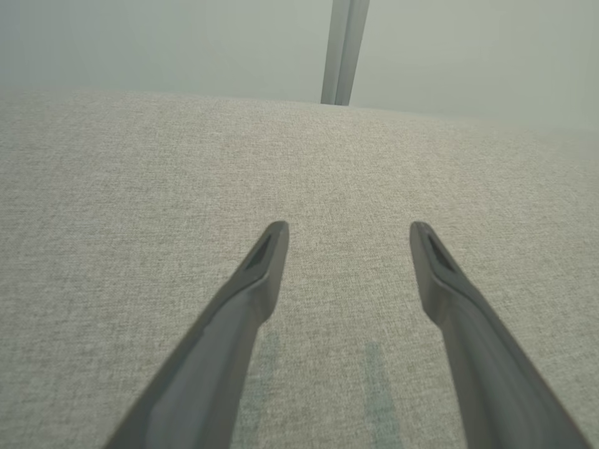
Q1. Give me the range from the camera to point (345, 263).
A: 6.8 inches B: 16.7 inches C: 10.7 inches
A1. A

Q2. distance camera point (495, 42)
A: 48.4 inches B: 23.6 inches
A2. B

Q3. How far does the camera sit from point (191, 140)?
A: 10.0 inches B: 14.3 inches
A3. A

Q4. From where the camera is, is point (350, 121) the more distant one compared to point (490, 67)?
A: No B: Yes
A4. A

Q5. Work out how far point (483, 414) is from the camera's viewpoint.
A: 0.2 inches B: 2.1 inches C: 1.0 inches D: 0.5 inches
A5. B

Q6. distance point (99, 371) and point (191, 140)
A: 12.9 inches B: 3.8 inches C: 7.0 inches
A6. C

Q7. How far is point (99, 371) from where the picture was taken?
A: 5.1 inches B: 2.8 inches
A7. A

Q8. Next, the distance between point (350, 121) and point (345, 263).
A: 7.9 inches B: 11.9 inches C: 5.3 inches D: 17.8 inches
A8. A

